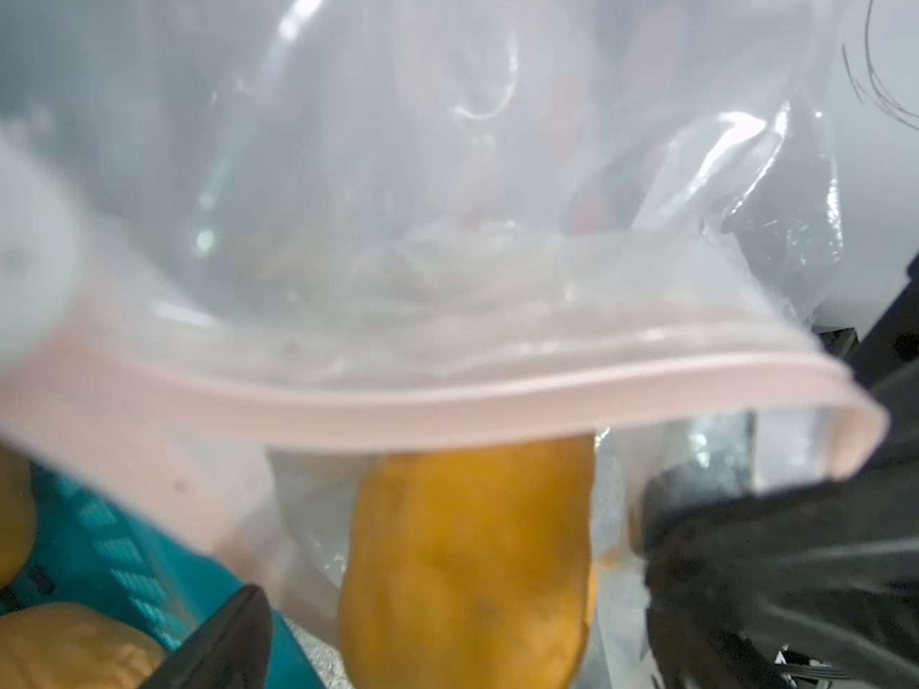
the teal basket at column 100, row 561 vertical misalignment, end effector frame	Down by 4.7 cm
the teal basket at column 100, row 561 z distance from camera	16.2 cm
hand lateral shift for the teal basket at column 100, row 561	Left by 12.2 cm
